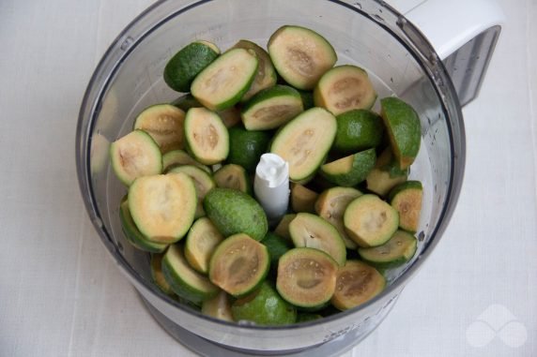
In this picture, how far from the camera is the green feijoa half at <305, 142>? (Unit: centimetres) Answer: 54.2
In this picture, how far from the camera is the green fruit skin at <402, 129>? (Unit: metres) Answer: 0.539
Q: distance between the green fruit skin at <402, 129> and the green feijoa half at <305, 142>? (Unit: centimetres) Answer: 5.1
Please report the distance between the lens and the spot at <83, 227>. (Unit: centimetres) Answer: 61.5
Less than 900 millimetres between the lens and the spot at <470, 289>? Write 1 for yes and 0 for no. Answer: 1
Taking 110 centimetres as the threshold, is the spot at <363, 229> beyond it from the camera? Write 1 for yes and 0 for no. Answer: 0
